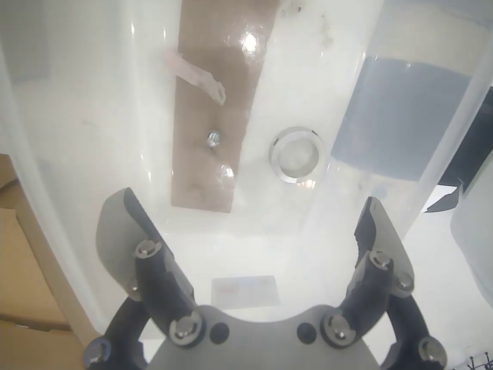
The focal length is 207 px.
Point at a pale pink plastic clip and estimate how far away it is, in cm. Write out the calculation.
Pixel: (199, 77)
Edge pixels: (160, 53), (225, 95)
Span in pixels = √((225 - 160)² + (95 - 53)²) = 77 px
Physical span ≈ 5.4 cm
Depth = focal length · physical span / span in pixels = 207 · 5.4 / 77 = 14.5 cm
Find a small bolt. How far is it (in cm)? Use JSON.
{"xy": [212, 139], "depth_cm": 17.7}
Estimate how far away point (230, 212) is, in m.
0.222
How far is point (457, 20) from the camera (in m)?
0.149
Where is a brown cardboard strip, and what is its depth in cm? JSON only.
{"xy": [224, 70], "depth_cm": 15.4}
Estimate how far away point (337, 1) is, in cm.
13.8
